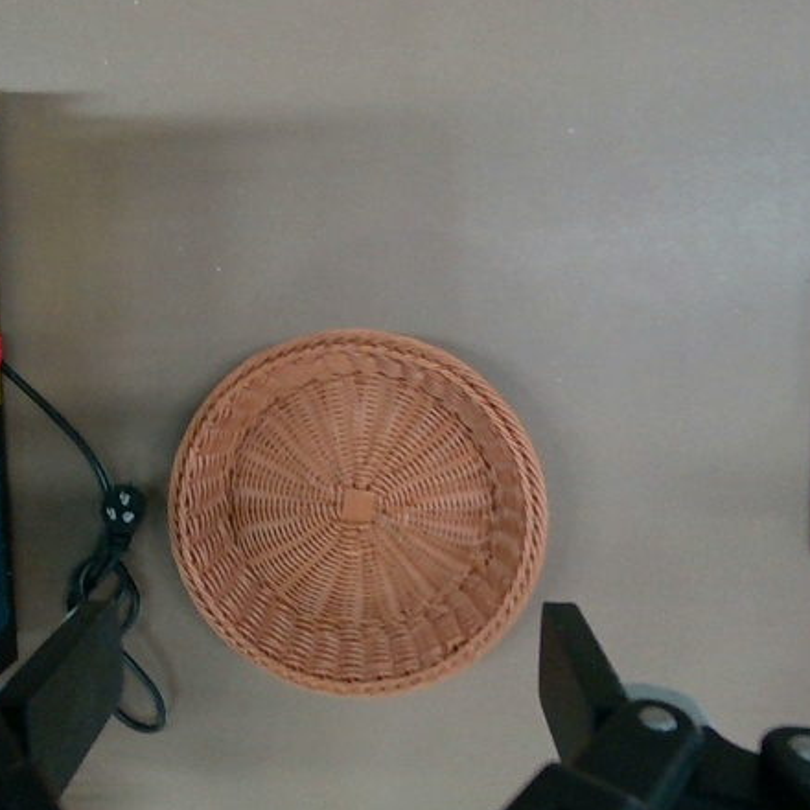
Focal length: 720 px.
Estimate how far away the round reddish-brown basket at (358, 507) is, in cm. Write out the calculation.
Actual size ≈ 28.9 cm
Edge pixels: (170, 512), (545, 512)
Apparent size = 545 - 170 = 375 px
Depth = focal length × actual size / apparent size = 720 × 28.9 / 375 = 55.5 cm
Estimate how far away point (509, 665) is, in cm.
62.0
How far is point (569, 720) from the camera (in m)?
0.124
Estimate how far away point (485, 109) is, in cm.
56.0
